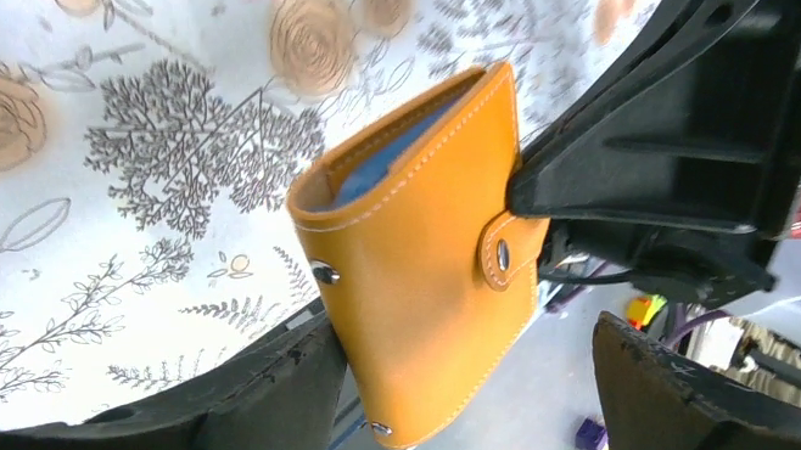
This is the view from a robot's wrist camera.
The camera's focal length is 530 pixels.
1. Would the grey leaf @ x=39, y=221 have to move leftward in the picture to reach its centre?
no
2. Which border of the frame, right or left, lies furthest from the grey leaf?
right
